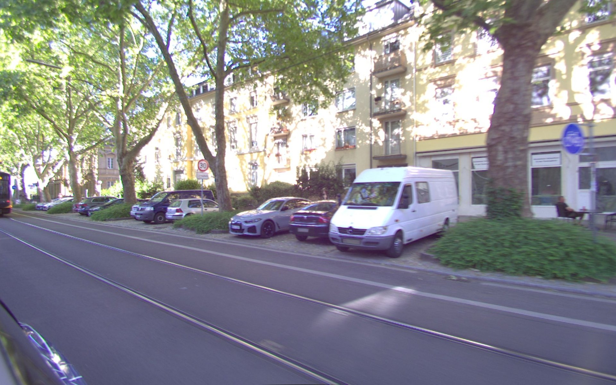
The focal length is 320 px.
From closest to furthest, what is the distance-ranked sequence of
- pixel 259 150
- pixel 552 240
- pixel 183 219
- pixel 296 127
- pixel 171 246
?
pixel 552 240 < pixel 171 246 < pixel 183 219 < pixel 296 127 < pixel 259 150

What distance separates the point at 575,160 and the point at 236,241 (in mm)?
16514

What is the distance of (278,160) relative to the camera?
27508 millimetres

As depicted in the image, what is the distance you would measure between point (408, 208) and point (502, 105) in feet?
10.9

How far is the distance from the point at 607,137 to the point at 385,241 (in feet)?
46.1

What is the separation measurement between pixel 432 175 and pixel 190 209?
12.6m

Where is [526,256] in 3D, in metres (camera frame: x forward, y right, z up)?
(6.54, 4.56, -1.29)

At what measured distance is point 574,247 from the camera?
622cm

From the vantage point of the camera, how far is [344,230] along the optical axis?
28.5 feet

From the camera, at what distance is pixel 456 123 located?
1908cm

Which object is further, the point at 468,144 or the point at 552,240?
the point at 468,144

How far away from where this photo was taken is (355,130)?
2353 centimetres

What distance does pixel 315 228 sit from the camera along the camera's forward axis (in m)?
10.2

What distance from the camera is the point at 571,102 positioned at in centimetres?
1559

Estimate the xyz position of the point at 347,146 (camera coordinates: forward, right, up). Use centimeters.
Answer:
(2393, 331, 325)

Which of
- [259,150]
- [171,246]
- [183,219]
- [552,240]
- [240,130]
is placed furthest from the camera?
[240,130]

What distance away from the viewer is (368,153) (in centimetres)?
2286

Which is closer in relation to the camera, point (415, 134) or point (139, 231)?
point (139, 231)

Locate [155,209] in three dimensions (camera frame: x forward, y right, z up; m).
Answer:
(18.47, -8.55, -1.02)

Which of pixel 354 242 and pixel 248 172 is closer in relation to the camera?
pixel 354 242

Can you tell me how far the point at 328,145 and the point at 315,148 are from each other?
1597 mm

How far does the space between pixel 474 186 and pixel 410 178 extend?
38.1ft

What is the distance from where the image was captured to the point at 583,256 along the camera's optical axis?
6084 mm
